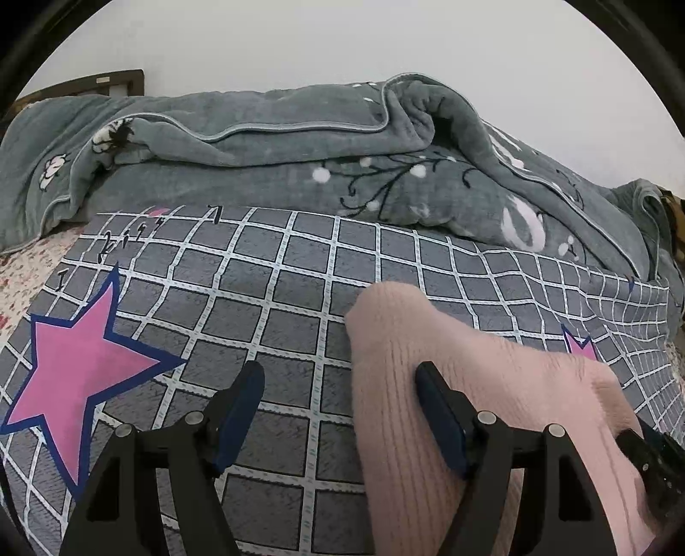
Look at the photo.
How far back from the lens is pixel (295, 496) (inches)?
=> 3.8 inches
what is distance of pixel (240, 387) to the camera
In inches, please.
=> 3.5 inches
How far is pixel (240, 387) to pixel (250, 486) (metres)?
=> 0.056 metres
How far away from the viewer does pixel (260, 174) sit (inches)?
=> 10.2 inches
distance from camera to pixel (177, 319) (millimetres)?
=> 160 millimetres
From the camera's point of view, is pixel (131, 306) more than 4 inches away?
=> yep
